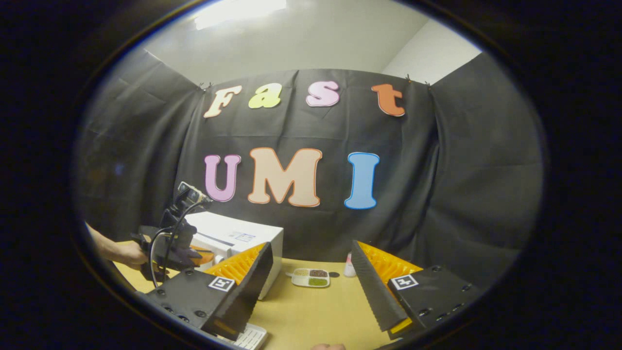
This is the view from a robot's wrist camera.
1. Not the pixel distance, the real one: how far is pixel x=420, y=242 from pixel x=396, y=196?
36.8 centimeters.
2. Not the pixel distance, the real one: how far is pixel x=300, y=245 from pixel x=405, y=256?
63.1 centimeters.
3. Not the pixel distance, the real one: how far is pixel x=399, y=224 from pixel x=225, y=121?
121.5 centimeters.
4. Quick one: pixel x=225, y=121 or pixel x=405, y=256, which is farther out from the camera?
Pixel x=225, y=121.
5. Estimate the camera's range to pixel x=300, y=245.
72.3 centimeters.
